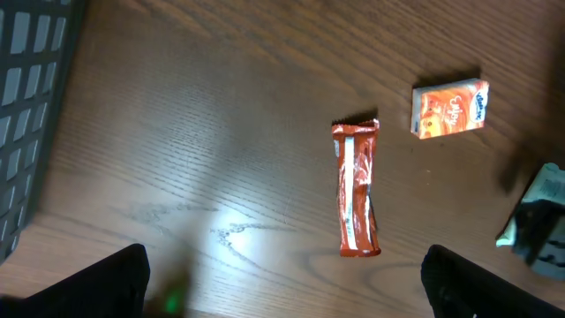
### In the real world, how long is the orange packet @ 448,105?
~2.9 inches

### the orange packet @ 448,105 how wide
~2.1 inches

